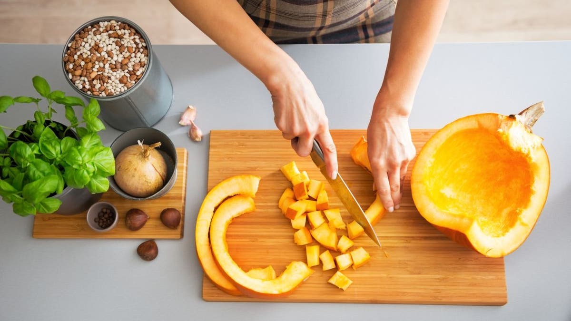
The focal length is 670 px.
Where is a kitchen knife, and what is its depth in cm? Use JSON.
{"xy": [343, 194], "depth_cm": 100.5}
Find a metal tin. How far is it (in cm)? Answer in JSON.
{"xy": [137, 96], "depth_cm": 98.2}
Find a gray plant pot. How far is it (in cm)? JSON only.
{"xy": [75, 200], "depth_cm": 98.3}
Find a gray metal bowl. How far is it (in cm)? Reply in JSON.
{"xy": [162, 150], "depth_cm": 104.1}
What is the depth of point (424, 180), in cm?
98.5
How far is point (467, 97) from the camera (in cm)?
110.2
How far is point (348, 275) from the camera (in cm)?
100.5
